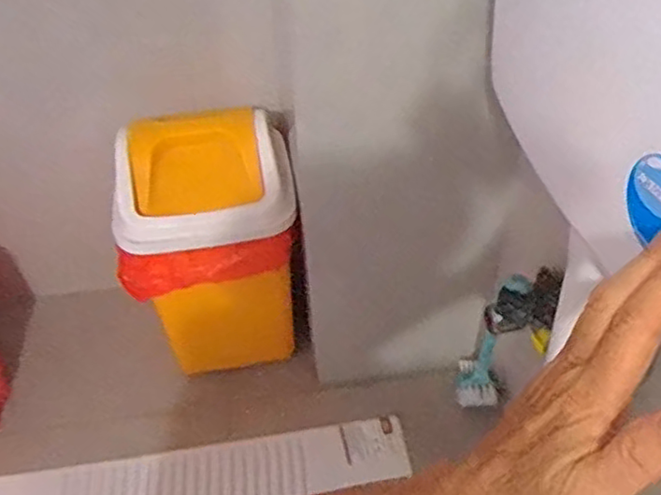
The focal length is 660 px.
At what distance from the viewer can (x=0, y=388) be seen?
93.6 centimetres

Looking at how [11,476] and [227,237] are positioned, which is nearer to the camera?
[227,237]

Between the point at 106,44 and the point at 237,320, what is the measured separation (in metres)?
0.430

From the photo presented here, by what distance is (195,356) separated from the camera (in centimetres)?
100.7

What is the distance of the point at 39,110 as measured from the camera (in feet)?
3.096

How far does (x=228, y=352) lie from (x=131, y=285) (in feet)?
0.708

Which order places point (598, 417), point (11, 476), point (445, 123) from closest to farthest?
point (598, 417), point (445, 123), point (11, 476)

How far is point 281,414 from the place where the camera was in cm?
99.7

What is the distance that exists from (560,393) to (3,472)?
87.3 cm

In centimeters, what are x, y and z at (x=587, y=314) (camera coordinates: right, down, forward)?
(11.0, 2.9, 28.2)

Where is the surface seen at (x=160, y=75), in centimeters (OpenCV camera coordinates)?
(-24.8, -25.1, 97.8)

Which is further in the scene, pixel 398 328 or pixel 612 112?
pixel 398 328

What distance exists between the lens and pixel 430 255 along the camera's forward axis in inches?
34.53

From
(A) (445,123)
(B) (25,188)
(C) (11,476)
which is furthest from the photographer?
(B) (25,188)

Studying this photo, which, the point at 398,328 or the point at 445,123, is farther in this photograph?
the point at 398,328

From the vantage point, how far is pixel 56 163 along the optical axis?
1.027 meters

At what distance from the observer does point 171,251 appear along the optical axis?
0.785 meters

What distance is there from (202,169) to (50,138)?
311 millimetres

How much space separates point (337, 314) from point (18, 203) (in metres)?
0.545

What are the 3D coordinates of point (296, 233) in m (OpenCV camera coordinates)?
(-0.042, -0.018, 0.843)

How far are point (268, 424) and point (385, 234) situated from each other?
0.356m

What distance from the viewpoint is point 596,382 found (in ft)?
0.868

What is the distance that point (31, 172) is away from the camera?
1.016 m
